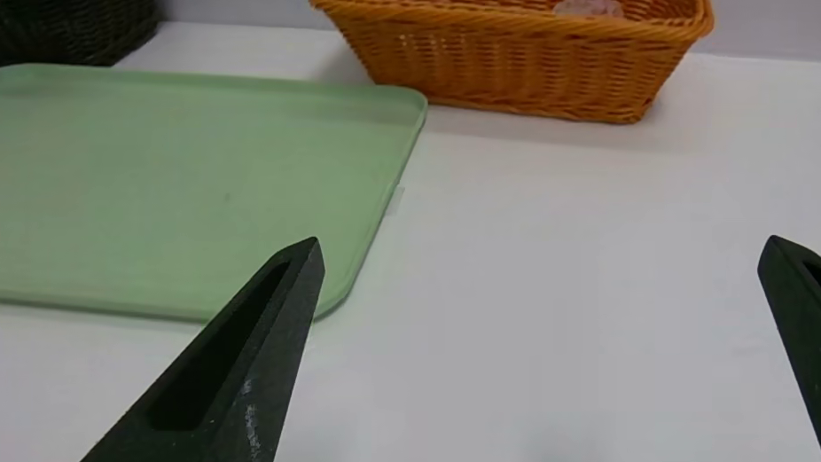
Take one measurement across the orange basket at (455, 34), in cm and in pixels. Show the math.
True size ≈ 25.2 cm
Edge pixels: (347, 40), (695, 40)
Size in pixels = 695 - 347 = 348 px
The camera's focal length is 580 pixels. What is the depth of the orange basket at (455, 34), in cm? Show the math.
Distance = focal length * true size / size in pixels = 580 * 25.2 / 348 = 42.0 cm
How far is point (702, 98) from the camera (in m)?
0.505
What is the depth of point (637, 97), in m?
0.432
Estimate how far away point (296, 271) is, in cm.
10.9
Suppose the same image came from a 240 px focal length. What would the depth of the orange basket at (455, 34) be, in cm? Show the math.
Distance = focal length * true size / size in pixels = 240 * 25.2 / 348 = 17.4 cm
